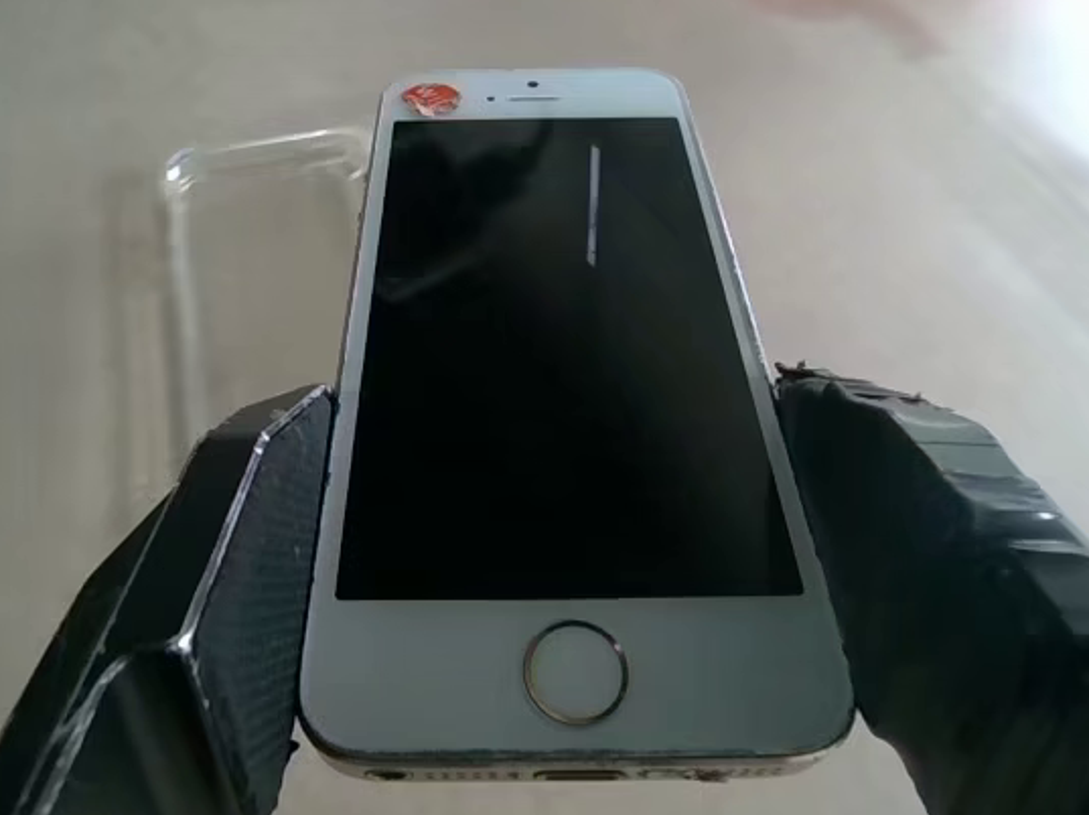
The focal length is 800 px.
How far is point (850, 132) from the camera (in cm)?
26.0
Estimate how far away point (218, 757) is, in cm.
6.1
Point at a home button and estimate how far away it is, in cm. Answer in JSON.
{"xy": [576, 665], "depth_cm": 7.8}
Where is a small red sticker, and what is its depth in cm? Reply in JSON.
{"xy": [432, 98], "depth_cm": 14.4}
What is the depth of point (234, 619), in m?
0.063
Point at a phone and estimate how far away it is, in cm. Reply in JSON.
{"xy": [566, 576], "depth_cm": 8.3}
